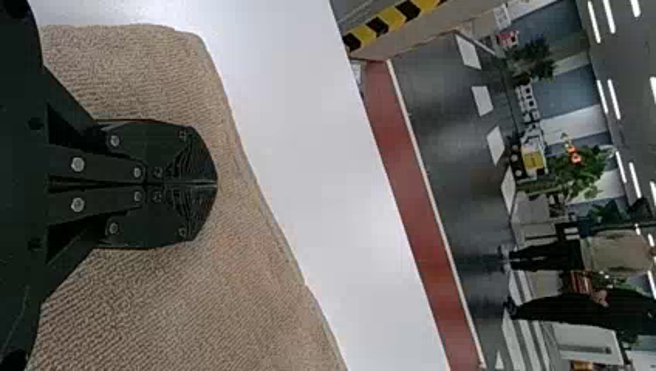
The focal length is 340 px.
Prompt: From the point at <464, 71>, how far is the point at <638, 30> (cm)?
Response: 362.2 cm.

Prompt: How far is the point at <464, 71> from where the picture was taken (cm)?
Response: 578.6 cm.

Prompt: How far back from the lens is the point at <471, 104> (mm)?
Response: 5575 mm.

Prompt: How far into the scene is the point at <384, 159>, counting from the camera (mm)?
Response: 2347 mm.

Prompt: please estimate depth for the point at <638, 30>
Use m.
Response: 6.268 m.

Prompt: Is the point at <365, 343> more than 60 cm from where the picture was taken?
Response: No.

